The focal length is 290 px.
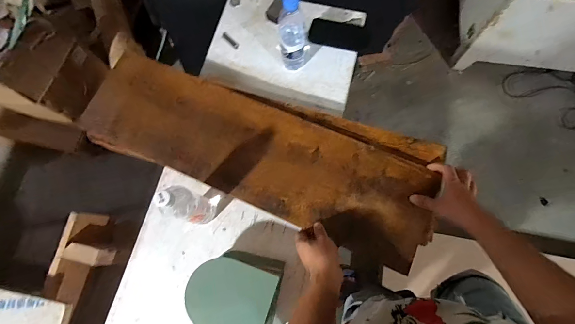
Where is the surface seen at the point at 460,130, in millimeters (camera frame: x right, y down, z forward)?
(983, -177, 1651)

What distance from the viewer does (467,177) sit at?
617mm

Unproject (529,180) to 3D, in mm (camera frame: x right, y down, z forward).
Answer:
(1309, 98, 1578)

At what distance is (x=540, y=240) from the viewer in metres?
1.47

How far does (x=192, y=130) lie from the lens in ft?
2.31

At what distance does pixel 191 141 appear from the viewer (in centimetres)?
70.2

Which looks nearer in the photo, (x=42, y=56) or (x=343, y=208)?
(x=343, y=208)

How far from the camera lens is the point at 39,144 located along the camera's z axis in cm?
156.8

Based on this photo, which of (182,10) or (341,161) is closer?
(341,161)

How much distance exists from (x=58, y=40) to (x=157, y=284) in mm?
1171

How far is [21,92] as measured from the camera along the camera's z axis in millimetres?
1142

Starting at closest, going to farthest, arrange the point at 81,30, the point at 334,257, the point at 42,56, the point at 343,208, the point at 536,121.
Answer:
the point at 334,257
the point at 343,208
the point at 42,56
the point at 81,30
the point at 536,121

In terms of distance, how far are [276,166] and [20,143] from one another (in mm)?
1682

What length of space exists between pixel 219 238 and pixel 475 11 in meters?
1.58

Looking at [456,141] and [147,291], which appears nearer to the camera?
[147,291]

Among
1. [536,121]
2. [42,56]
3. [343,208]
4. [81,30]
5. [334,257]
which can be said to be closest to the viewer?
[334,257]

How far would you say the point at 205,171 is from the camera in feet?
2.25

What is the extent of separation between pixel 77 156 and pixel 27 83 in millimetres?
563

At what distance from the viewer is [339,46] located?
0.84 meters

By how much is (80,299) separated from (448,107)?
1816 mm

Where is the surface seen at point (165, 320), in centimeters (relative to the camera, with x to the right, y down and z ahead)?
(-28.0, 36.3, 66.5)

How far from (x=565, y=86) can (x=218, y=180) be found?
1.82 metres

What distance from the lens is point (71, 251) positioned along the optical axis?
0.70 metres
